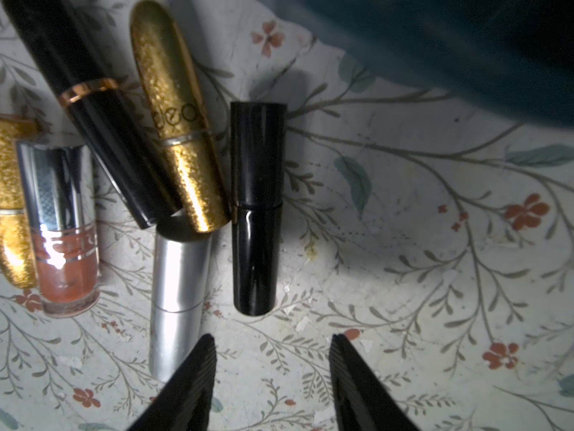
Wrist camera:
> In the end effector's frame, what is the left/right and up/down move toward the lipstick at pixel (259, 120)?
To center the lipstick at pixel (259, 120) on the tool axis, the gripper moves 0.6 centimeters left and 7.7 centimeters up.
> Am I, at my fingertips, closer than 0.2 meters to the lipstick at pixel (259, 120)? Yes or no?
Yes.
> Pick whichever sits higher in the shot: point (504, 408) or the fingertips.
In the shot, the fingertips appear higher than point (504, 408).
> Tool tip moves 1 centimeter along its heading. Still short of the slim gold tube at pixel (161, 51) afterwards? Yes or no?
Yes.
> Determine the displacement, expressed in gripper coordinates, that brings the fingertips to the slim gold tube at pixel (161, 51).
The TCP reaches the slim gold tube at pixel (161, 51) after a tool-frame translation of 3.8 centimeters left, 9.6 centimeters up and 2.8 centimeters forward.
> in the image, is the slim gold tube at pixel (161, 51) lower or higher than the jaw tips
The slim gold tube at pixel (161, 51) is higher in the image.
